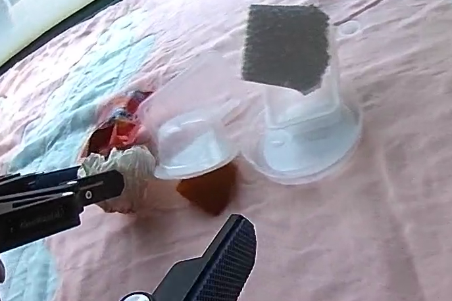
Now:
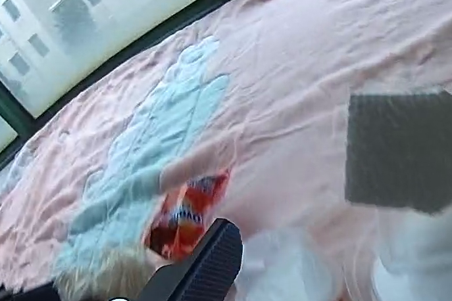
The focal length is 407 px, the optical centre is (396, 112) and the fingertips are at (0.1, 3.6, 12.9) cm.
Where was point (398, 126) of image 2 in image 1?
[281, 27]
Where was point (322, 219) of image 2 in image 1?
[225, 117]
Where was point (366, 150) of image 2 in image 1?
[259, 43]
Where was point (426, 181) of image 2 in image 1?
[298, 67]
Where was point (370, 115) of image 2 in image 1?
[263, 19]
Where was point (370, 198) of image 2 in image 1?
[259, 76]
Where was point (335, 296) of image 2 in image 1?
[231, 159]
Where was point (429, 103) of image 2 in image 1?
[302, 13]
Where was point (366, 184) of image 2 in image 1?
[257, 65]
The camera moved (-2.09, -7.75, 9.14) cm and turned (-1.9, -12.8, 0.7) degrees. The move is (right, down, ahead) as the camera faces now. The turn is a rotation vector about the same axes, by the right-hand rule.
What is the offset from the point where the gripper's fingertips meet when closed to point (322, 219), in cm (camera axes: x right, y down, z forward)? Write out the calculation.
Match in image 1: (225, 117)
Lens distortion: noticeable, but triangulation still works here
With the camera's turn undone = (225, 117) rotated by (1.9, 12.8, -0.7) degrees = (324, 105)
Disparity in y = 105 - 219 = -114 px
Pixels from centre = 105 - 112 = -7 px
Depth = (focal length * move down - pixels from centre * move ahead) / disparity = (407 * (-7.75) - (-7) * 9.14) / (-114) = (-3154.25 - (-63.98)) / (-114) = -3090.27 / (-114) = 27.1 cm
Right of the camera: about -5.1 cm
Down from the camera: about 7.5 cm
Offset = (right, down, depth) - fingertips = (-5.1, 7.5, 27.1) - (0.1, 3.6, 12.9) = (-5.2, 3.9, 14.2) cm
Between the fingers? no
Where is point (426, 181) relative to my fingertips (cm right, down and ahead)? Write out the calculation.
Match in image 1: (298, 67)
Lens distortion: small
With the camera's turn undone = (298, 67) rotated by (1.9, 12.8, -0.7) degrees = (390, 55)
Disparity in y = 55 - 181 = -126 px
Pixels from centre = 55 - 112 = -57 px
Depth = (focal length * move down - pixels from centre * move ahead) / disparity = (407 * (-7.75) - (-57) * 9.14) / (-126) = (-3154.25 - (-520.98)) / (-126) = -2633.27 / (-126) = 20.9 cm
Right of the camera = (x - centre x) * depth / focal length = (426 - 396) * 20.9 / 407 = 1.5 cm
Down from the camera = (y - centre y) * depth / focal length = (181 - 112) * 20.9 / 407 = 3.5 cm
Offset = (right, down, depth) - fingertips = (1.5, 3.5, 20.9) - (0.1, 3.6, 12.9) = (1.4, -0.1, 8.0) cm
Between the fingers? no
